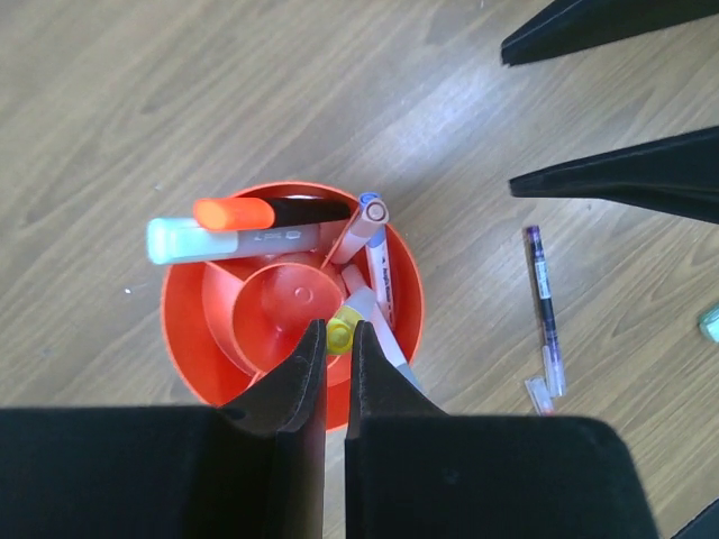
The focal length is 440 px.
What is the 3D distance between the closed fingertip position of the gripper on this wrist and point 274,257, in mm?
141

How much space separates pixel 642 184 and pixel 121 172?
0.34 meters

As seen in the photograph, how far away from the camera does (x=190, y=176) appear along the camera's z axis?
0.33 metres

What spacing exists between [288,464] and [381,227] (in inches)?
7.75

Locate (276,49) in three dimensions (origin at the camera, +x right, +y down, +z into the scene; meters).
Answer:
(-0.064, -0.168, 0.326)

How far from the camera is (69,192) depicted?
0.33m

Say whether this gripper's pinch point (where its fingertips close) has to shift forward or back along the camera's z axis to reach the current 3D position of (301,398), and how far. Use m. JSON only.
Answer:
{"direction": "back", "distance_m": 0.066}

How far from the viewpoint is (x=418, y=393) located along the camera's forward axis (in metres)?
0.09

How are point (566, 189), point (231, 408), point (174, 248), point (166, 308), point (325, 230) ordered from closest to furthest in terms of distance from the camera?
point (231, 408)
point (566, 189)
point (174, 248)
point (166, 308)
point (325, 230)

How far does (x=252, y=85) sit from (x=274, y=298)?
161mm

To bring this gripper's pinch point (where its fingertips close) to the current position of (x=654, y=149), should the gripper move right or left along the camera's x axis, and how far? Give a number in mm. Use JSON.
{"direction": "right", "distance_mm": 78}

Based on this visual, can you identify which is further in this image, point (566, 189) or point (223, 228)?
point (223, 228)

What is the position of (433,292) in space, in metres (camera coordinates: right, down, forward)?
(0.056, 0.014, 0.352)

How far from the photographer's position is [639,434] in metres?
0.38

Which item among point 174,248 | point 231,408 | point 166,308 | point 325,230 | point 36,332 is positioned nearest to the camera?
point 231,408

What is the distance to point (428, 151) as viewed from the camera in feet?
1.12

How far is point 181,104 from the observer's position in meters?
0.33

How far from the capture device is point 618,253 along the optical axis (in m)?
0.36

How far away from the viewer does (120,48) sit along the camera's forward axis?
31.8 centimetres

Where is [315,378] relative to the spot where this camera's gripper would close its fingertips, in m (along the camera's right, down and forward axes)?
(-0.004, 0.004, -0.055)

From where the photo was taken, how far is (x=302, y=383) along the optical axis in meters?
0.09

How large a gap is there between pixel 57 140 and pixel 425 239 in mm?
284

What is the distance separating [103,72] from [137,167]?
0.07 m

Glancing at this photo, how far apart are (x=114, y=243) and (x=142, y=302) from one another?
1.94 inches

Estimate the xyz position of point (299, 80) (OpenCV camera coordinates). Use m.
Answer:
(-0.047, -0.146, 0.330)

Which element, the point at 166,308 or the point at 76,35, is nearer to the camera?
the point at 166,308

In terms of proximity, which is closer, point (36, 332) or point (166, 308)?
point (166, 308)
